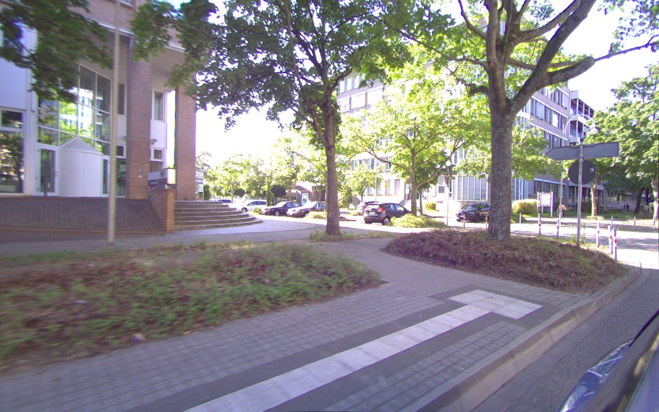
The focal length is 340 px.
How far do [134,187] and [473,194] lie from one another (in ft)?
125

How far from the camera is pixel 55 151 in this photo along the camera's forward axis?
15.9 meters

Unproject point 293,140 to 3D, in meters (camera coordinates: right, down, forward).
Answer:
(-2.62, -4.90, 28.10)

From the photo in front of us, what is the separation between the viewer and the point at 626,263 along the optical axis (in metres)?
8.58

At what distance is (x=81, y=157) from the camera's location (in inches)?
647

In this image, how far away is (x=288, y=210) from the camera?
2777 cm

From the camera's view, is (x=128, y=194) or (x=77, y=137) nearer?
(x=128, y=194)

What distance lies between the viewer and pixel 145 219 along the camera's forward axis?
12.1 m

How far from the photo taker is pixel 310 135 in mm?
14554

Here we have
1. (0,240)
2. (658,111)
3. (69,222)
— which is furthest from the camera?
(658,111)

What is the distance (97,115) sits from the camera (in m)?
19.5

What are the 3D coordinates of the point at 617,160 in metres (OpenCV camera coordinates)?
(25.31, -3.42, 29.43)

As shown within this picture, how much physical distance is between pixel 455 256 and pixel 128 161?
1337 cm

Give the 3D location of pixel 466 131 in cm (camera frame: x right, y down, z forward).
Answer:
(824, -396, 1979)

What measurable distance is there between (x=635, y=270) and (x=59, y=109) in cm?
2183

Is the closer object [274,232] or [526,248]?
[526,248]

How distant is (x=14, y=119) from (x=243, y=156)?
24646mm

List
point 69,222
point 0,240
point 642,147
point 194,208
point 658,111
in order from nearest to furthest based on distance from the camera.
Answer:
point 0,240 → point 69,222 → point 194,208 → point 658,111 → point 642,147

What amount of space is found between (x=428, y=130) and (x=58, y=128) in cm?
1882

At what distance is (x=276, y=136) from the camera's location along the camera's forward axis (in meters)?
25.3

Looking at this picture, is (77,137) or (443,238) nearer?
(443,238)

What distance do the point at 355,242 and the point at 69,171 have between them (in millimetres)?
14737

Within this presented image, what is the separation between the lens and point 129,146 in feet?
46.9
